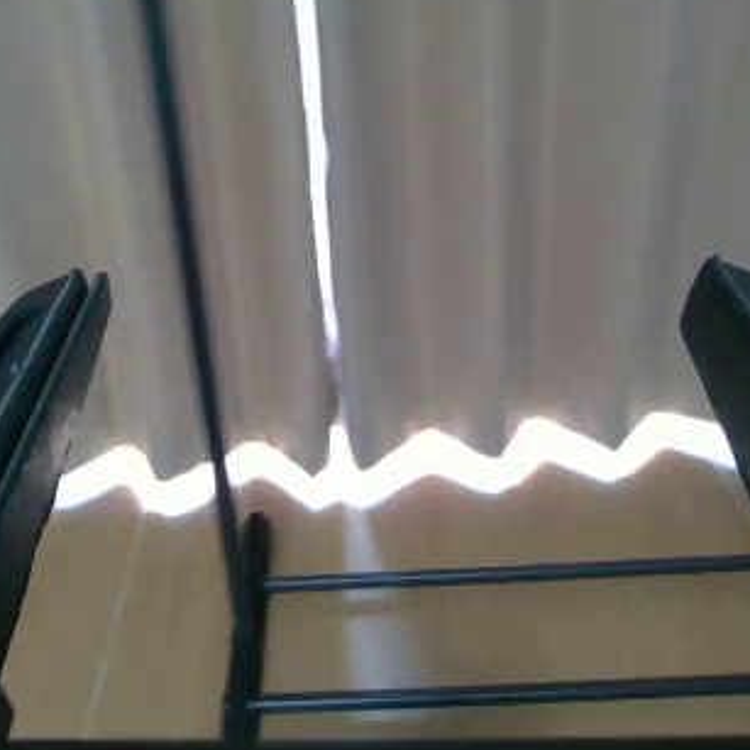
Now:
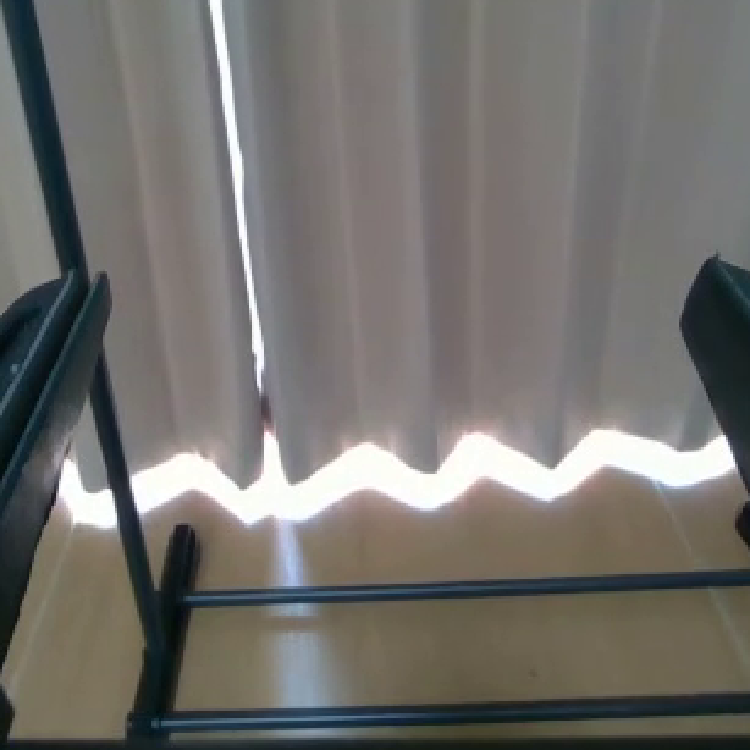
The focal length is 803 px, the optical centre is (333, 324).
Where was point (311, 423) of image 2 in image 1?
[380, 411]
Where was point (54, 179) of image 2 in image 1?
[170, 169]
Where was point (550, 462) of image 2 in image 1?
[613, 446]
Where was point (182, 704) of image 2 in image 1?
[269, 687]
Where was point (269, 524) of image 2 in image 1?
[340, 509]
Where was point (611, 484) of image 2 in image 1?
[673, 467]
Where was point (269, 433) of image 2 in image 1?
[337, 421]
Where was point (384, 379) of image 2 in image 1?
[451, 367]
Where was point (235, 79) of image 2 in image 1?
[317, 70]
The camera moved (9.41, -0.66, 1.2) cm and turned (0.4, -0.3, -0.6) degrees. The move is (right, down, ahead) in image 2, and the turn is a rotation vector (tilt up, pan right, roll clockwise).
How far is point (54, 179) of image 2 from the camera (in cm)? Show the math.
Match in image 1: (170, 169)
Lens distortion: small
Corrected for the turn = (170, 169) rotated by (-0.4, 0.3, 0.6) degrees = (176, 173)
Parallax in x = 176 − 54 = 122 px
Pixels from centre = 176 − 333 = -157 px
Depth = (focal length × move right − pixels from centre × move ahead) / parallax = (803 × 9.41 − (-157) × 1.2) / 122 = (7556.23 − (-188.4)) / 122 = 7744.63 / 122 = 63.5 cm
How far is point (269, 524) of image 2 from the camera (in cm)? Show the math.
Match in image 1: (340, 509)
Lens distortion: small
Corrected for the turn = (340, 509) rotated by (-0.4, 0.3, 0.6) degrees = (342, 515)
Parallax in x = 342 − 269 = 73 px
Pixels from centre = 342 − 333 = 9 px
Depth = (focal length × move right − pixels from centre × move ahead) / parallax = (803 × 9.41 − 9 × 1.2) / 73 = (7556.23 − 10.8) / 73 = 7545.43 / 73 = 103.4 cm
